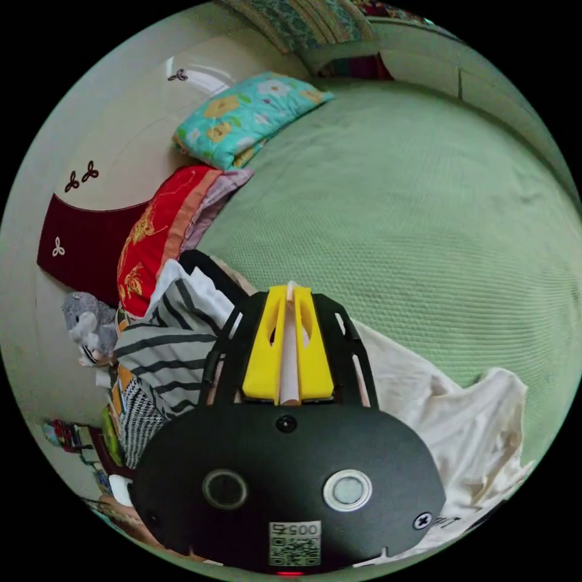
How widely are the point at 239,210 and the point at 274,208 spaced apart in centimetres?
12.5

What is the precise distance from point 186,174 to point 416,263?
2.369 ft

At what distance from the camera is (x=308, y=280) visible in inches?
10.90

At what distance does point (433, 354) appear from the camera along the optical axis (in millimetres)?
170

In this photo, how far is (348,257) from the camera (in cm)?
25.7

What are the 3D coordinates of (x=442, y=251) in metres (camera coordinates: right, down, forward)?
(0.228, -0.066, 0.192)

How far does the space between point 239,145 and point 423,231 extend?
1.920 ft

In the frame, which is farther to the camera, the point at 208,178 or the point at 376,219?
the point at 208,178

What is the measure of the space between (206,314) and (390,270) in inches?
11.16

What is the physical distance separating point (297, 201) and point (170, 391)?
1.431 ft

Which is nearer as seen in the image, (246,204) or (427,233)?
(427,233)

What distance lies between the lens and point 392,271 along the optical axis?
0.221 m

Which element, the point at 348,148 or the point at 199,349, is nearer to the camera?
the point at 199,349

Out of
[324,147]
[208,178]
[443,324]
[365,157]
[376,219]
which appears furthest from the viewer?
[208,178]

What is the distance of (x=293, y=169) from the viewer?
376mm

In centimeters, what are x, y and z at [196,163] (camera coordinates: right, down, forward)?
(-39.6, -53.7, 50.2)

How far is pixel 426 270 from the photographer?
0.653ft

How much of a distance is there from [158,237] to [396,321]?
648mm

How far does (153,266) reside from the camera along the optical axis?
44.2 cm

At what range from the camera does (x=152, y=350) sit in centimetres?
19.5

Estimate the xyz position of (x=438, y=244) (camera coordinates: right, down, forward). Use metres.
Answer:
(0.224, -0.077, 0.197)

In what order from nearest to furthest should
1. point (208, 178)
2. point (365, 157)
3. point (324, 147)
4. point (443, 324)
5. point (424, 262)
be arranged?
point (443, 324) → point (424, 262) → point (365, 157) → point (324, 147) → point (208, 178)

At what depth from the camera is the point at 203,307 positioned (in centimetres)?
24.4
